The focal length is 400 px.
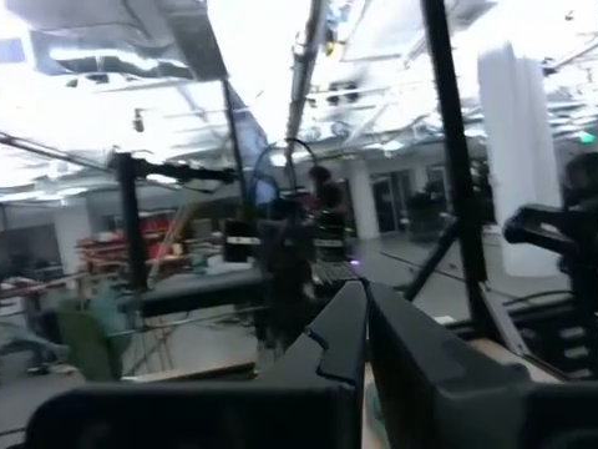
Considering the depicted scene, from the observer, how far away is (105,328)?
62.9cm

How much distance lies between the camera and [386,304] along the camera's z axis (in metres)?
0.088

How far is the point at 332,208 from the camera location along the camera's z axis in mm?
605

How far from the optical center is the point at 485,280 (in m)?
0.727

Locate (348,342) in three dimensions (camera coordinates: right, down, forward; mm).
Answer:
(9, 21, 70)

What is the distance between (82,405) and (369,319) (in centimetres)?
6.2

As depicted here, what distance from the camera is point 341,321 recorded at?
80 mm

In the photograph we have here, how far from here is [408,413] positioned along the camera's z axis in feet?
0.223

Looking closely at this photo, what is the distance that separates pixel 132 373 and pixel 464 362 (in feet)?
2.253

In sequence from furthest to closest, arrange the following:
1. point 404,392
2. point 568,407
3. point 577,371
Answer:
point 577,371 → point 404,392 → point 568,407

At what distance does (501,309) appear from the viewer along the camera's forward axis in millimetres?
679

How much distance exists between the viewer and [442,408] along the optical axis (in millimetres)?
53

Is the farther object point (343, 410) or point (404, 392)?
point (404, 392)

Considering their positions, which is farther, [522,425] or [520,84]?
[520,84]

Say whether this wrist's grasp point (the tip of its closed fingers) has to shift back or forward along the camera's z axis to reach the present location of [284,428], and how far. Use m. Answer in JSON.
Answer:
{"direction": "back", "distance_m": 0.072}

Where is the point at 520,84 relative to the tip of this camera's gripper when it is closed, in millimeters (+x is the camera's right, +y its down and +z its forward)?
(1860, -1211, 3180)

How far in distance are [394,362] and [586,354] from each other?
803 mm

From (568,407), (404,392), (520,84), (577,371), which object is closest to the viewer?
(568,407)

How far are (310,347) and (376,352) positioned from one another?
0.080 ft

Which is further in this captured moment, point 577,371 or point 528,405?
point 577,371

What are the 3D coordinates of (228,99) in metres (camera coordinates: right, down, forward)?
(-0.175, -0.315, 1.036)

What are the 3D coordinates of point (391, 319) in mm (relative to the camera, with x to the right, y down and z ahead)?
(19, 19, 80)

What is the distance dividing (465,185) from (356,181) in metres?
3.505

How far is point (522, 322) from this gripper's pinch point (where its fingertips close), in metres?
0.741

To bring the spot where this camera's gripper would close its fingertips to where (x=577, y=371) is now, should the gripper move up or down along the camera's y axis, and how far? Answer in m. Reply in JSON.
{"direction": "down", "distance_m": 0.239}

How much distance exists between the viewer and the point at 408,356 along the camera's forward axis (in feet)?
0.222

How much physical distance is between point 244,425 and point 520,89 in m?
3.940
